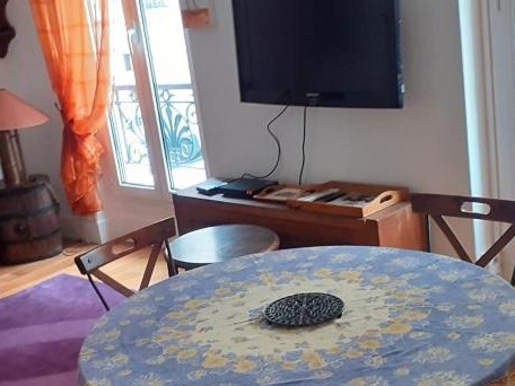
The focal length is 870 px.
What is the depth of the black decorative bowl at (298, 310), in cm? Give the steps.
Opposite edges: (262, 314), (344, 306)
Real size ~ 21.4 cm
Size in the image = sqrt((344 - 262)**2 + (314 - 306)**2) = 82 px
Depth = focal length * real size / size in the image = 870 * 21.4 / 82 = 227.0 cm
